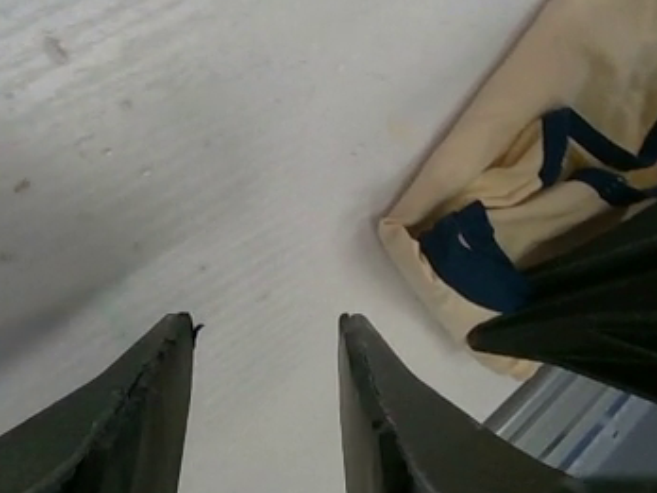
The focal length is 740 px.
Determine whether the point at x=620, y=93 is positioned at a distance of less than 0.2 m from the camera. nope
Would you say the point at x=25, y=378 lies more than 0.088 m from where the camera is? yep
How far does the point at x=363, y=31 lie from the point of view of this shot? 0.196 m
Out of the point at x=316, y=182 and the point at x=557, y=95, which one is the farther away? the point at x=557, y=95
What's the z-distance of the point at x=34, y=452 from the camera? 0.082 m
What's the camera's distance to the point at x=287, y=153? 0.193 m
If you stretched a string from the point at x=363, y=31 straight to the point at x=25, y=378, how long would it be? 0.121 m
